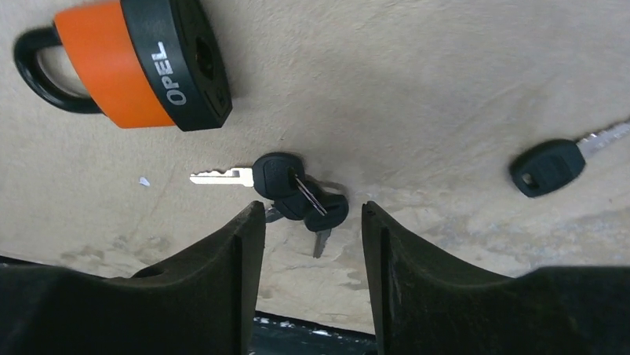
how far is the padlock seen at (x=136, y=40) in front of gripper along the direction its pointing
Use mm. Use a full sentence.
Along where the gripper points, the separation between its tips and the padlock seen at (x=136, y=40) is 10 millimeters.
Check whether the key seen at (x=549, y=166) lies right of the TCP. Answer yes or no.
yes
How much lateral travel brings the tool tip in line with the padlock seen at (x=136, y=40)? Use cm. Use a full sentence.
The left/right displacement of the padlock seen at (x=136, y=40) relative to the tool tip is 5.1 centimeters left.
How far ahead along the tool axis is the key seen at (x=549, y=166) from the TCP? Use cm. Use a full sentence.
Counting only the direction the gripper points, the key seen at (x=549, y=166) is ahead of the jaw tips by 1.1 centimeters.
